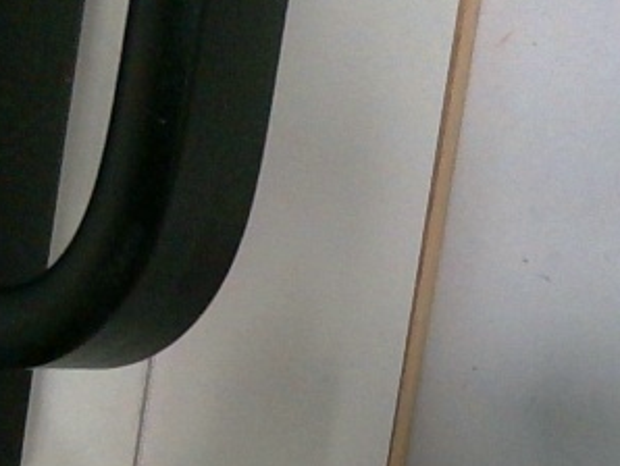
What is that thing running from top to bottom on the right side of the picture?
It's a narrow, tan strip that looks like a bare edge of a board or panel.
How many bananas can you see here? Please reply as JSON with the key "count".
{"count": 0}
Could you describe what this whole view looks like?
It's a close-up of pale, whitish surfaces, with a thick black curved shape filling much of the left side. A thin tan strip slants down between two of the pale areas, and a few tiny specks dot the surface at the right.
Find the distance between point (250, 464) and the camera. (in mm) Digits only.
135
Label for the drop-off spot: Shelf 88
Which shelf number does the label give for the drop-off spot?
The label gives shelf 88 as the drop-off spot.
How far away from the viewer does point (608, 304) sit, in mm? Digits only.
202
